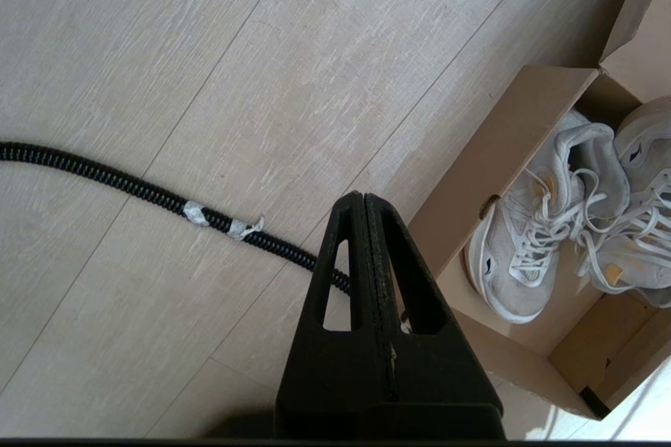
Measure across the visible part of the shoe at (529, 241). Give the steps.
Real size: about 23.8 cm
Opposite edges: (483, 297), (612, 140)
Apparent size = sqrt((612 - 483)^2 + (297 - 140)^2) = 203 px
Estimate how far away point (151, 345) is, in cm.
57.5
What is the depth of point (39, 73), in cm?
43.5
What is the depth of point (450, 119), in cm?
49.4
